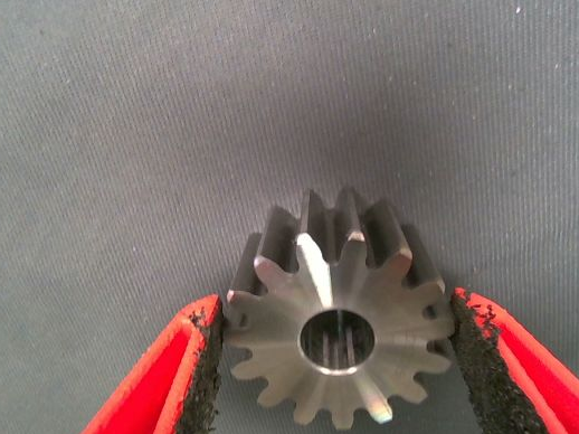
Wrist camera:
1. I want to know how far pixel <154, 92> is from the camera.
[a] 30.4 cm [b] 14.4 cm [c] 9.9 cm [d] 20.9 cm
c
2. Compared with pixel <106, 254>, is pixel <420, 273> closer to the camera?
[a] Yes [b] No
a
3. If you measured from the camera, would pixel <65, 90> or pixel <126, 351> be closer?
[a] pixel <65, 90> [b] pixel <126, 351>
a
4. Not the pixel distance, the real one: how far is pixel <65, 90> from pixel <420, 273>?
[a] 2.3 cm [b] 9.0 cm [c] 4.6 cm [d] 17.9 cm
b
5. What's the depth of pixel <438, 158> in this frame?
[a] 15.9 cm [b] 4.0 cm [c] 6.3 cm [d] 10.1 cm
d
6. From the viewpoint of this shot, is pixel <255, 20> under 20 cm away?
[a] Yes [b] No
a
7. Can you estimate how far pixel <106, 254> is from pixel <126, 351>, in cm?
3.3 cm
8. Find the real distance, not the image one, between pixel <154, 92> and pixel <255, 20>.
[a] 1.1 cm [b] 2.9 cm [c] 0.7 cm [d] 1.8 cm
b
